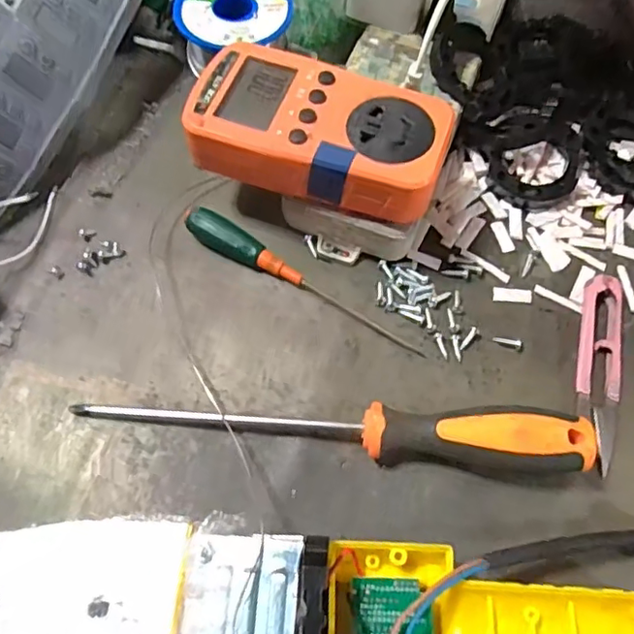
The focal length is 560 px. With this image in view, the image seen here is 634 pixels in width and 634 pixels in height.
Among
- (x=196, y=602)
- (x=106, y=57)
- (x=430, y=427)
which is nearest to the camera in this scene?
(x=196, y=602)

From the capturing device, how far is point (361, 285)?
0.309 meters

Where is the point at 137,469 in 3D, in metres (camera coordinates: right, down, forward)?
(-0.084, 0.072, 0.265)

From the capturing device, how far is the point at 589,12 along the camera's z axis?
1.262 ft

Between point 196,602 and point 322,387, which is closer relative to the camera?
point 196,602

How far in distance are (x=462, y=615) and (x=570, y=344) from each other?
0.479ft

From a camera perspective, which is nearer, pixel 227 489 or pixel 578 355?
pixel 227 489

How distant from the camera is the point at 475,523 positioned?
259 millimetres

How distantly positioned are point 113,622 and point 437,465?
0.154 m

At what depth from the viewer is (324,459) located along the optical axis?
27.1cm

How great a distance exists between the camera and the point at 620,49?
1.144 feet

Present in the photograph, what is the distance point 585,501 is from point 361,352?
4.97 inches

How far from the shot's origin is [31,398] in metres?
0.280

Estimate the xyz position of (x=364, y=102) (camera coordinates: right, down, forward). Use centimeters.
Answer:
(2.4, -10.6, 27.8)

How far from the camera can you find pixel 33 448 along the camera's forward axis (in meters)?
0.268

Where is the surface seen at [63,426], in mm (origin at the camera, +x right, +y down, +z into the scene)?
(-123, 53, 273)

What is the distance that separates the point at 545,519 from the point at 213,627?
153mm

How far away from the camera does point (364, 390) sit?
0.285 meters

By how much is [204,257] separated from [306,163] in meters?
0.087

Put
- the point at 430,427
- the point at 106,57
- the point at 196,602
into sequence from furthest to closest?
1. the point at 106,57
2. the point at 430,427
3. the point at 196,602

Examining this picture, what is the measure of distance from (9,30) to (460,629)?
355mm

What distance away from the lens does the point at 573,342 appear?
0.976 feet

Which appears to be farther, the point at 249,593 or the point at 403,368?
the point at 403,368
